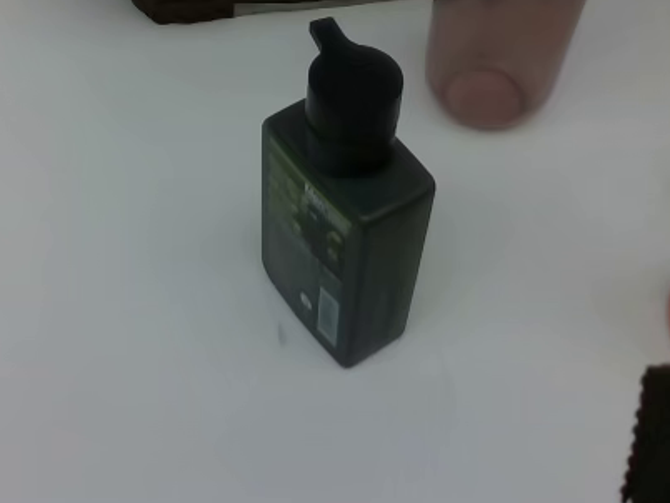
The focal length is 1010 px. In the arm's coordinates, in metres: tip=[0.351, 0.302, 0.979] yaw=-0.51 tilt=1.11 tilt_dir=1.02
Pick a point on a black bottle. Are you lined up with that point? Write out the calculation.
Black bottle: pixel (347, 220)
Going straight down, the gripper lands: below the picture
Offset right in the picture ≈ 0.035 m
Offset up in the picture ≈ 0.144 m
Picture right, in the arm's axes = (cos(yaw), sin(yaw)) = (cos(-0.51), sin(-0.51)) = (0.873, -0.488)
Picture up, in the arm's axes = (-sin(yaw), cos(yaw)) = (0.488, 0.873)
Move = offset right × picture right + offset up × picture up = 0.035 × (0.873, -0.488) + 0.144 × (0.488, 0.873) = (0.101, 0.109) m
Goal = tip + move = (0.351, 0.302) + (0.101, 0.109) = (0.452, 0.411) m
Length of the move = √(0.101² + 0.109²) = 0.149 m
Lined up (within 0.02 m)? 0.149 ≥ 0.02, so no
